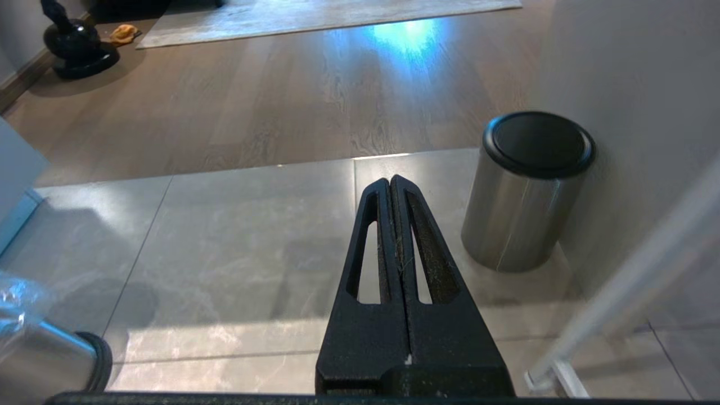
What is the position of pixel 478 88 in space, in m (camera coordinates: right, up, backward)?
(0.422, 0.435, -1.317)

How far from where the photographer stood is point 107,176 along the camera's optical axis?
1165 millimetres

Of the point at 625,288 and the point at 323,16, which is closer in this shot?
the point at 625,288

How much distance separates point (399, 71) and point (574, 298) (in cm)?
103.8

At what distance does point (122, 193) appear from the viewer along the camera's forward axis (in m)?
1.111

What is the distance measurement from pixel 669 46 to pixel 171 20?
2.289 metres

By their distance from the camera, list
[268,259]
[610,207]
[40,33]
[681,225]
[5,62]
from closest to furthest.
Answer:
[681,225], [610,207], [268,259], [5,62], [40,33]

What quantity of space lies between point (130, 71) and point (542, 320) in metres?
1.920

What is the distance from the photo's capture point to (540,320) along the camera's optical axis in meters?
0.754

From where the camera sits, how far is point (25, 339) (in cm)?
57.4

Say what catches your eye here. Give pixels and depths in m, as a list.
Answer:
- trash bin (50, 351): 0.643 m
- black lid (539, 144): 0.679 m
- grey floor tiles (237, 235): 0.967 m

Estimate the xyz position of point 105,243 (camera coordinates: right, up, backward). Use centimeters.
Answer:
(-70.9, -9.8, -98.5)

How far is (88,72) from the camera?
165.2 centimetres

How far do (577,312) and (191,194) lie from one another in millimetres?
1052

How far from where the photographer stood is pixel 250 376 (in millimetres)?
732

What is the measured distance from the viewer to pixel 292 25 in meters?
1.811

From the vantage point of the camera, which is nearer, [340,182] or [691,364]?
[691,364]

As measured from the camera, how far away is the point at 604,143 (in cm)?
67.2
